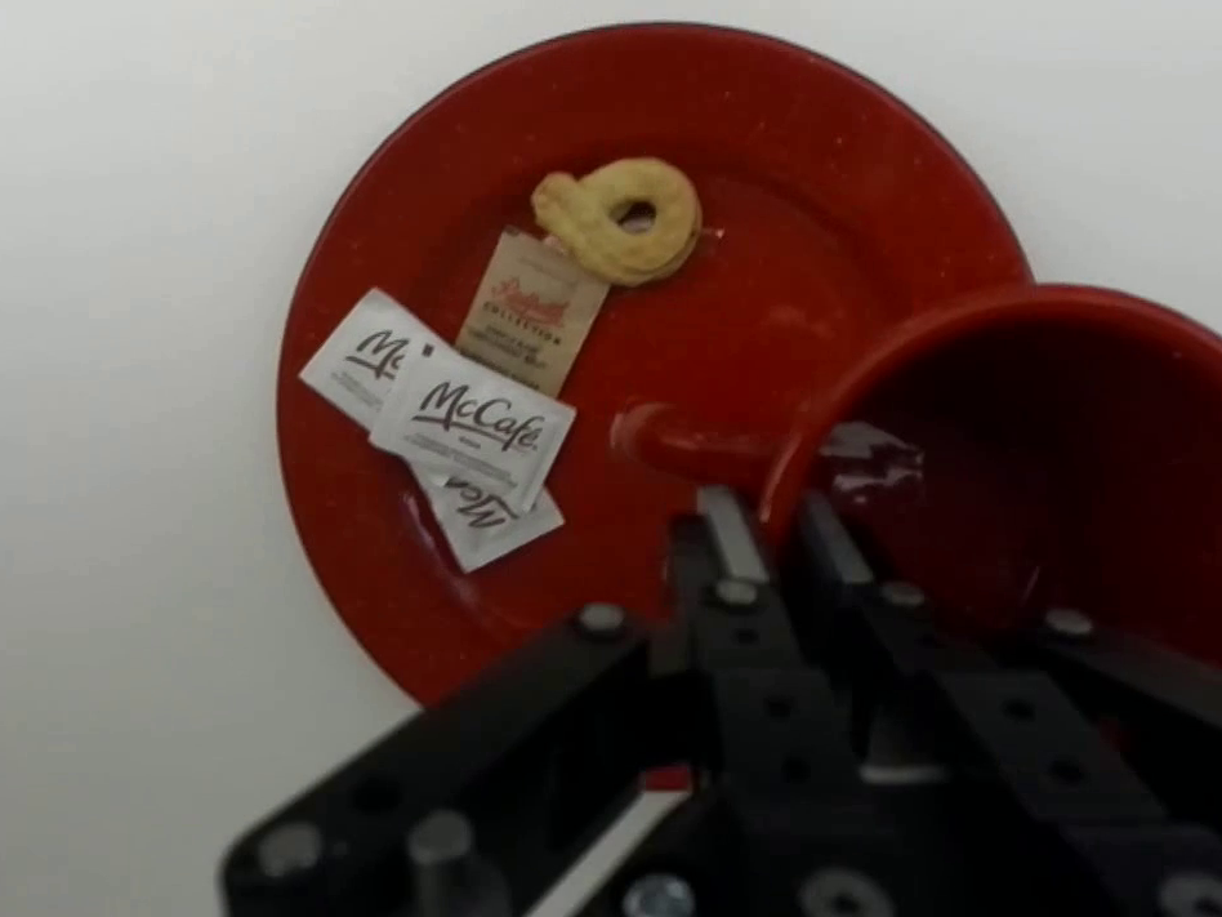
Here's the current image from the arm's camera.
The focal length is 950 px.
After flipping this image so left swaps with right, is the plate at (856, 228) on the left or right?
left
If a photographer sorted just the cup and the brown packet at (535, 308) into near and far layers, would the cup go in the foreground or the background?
the foreground
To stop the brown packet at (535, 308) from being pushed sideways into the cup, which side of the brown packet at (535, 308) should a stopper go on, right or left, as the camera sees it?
right
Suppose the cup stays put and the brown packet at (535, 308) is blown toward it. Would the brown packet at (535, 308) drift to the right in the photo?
yes
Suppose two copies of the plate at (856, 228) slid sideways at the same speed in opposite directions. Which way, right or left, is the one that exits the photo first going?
right
